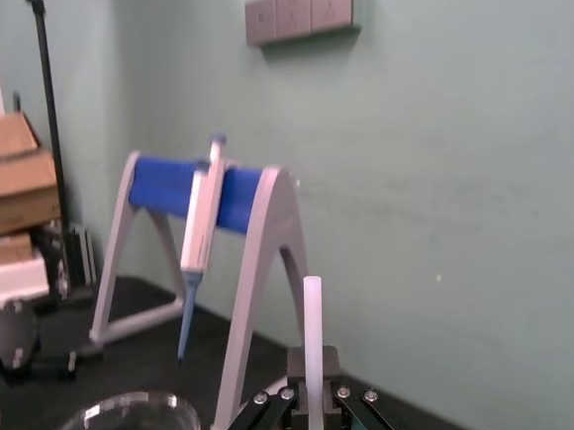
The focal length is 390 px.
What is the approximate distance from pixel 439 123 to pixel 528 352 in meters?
0.390

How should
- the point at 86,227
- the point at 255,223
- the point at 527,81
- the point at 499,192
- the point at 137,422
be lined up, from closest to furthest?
the point at 137,422, the point at 255,223, the point at 527,81, the point at 499,192, the point at 86,227

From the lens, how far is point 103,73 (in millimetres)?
1328

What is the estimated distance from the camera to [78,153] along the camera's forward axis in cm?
156.9

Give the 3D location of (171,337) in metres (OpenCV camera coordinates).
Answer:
(-0.173, 0.185, 0.584)

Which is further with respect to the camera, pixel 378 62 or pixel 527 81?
pixel 378 62

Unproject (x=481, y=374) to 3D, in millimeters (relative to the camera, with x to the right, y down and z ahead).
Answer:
(333, 273, 658)

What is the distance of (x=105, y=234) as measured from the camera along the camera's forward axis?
5.051ft

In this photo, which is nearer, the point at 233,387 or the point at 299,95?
the point at 233,387

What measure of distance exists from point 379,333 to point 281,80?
0.565m

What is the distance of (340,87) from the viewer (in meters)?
0.741

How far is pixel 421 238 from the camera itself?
0.688 meters

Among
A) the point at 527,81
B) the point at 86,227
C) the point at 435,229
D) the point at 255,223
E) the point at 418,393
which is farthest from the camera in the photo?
the point at 86,227

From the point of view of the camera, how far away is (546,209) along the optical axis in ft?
1.822

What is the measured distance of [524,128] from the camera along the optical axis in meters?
0.558

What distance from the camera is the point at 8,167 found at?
151.5 cm

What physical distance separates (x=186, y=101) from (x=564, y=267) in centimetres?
91.9

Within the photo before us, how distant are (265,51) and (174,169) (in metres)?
0.467

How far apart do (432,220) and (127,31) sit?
1.068 meters

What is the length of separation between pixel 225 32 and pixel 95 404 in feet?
2.641

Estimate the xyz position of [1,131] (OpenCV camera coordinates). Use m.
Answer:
(-1.121, -0.327, 1.524)

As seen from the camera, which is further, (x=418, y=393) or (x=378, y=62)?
(x=418, y=393)

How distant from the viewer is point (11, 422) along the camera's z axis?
41.6 cm
